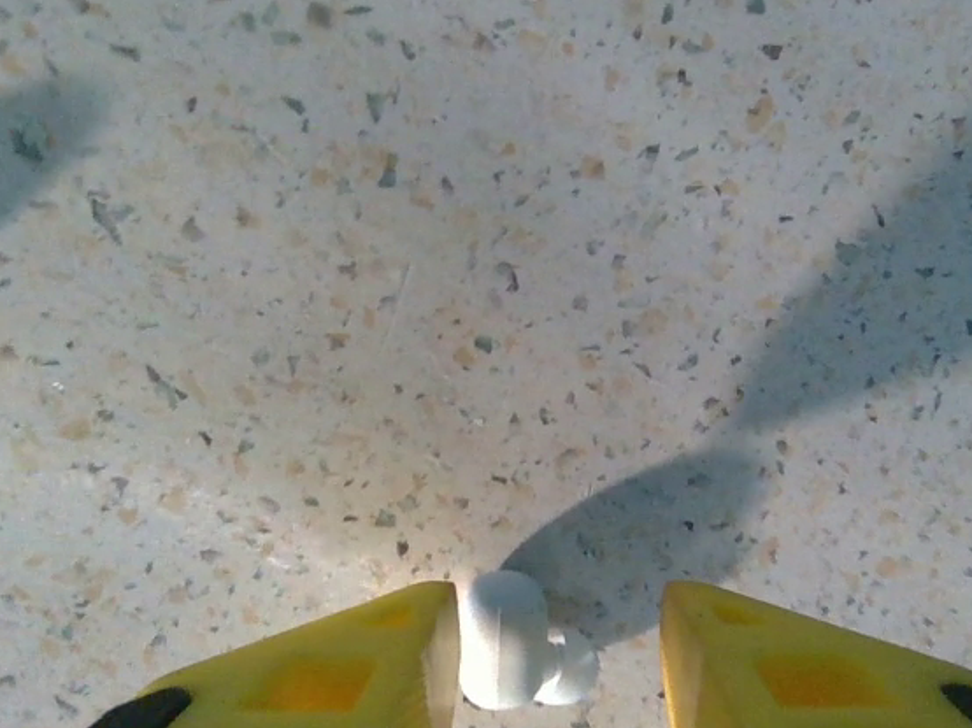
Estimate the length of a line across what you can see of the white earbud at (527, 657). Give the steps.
Real size ≈ 1.8 cm
Edge pixels: (526, 575), (529, 703)
Apparent size = √((529 - 526)² + (703 - 575)²) = 128 px
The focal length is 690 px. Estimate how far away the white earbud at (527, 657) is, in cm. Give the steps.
Distance from the camera = focal length · real size / apparent size = 690 · 1.8 / 128 = 9.7 cm
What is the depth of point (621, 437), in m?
0.109
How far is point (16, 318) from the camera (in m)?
0.091
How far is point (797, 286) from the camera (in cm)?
10.7
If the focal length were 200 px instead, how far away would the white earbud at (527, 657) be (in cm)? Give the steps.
Distance from the camera = focal length · real size / apparent size = 200 · 1.8 / 128 = 2.8 cm
